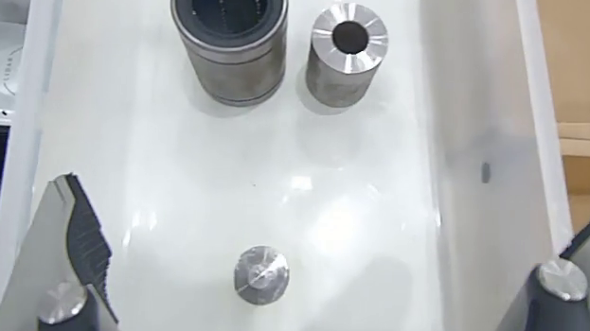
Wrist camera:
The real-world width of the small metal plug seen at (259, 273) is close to 2.3 centimeters.
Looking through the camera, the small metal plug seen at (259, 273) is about 18.9 centimeters away.
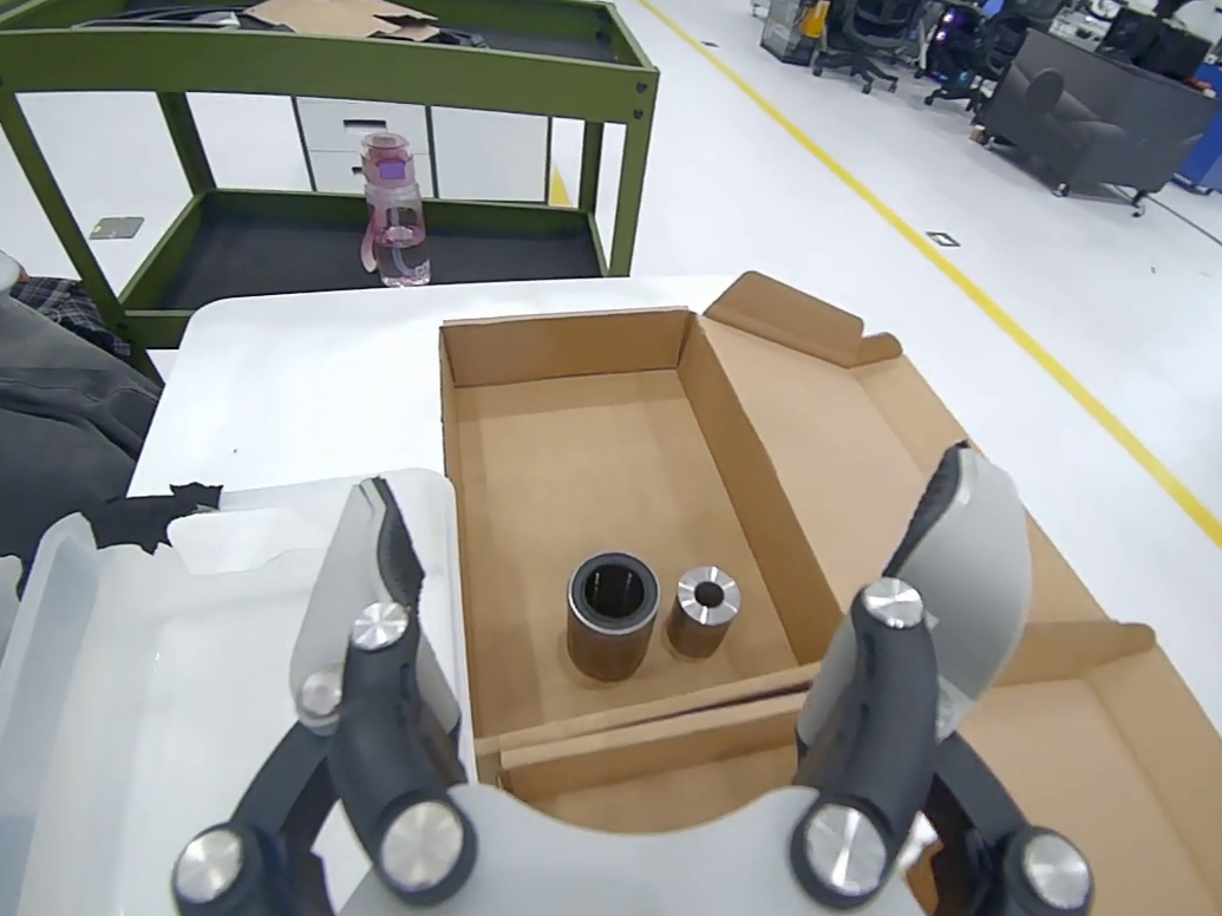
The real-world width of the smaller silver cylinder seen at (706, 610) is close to 3.7 centimeters.
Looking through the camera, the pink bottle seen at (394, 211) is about 80.1 centimeters away.
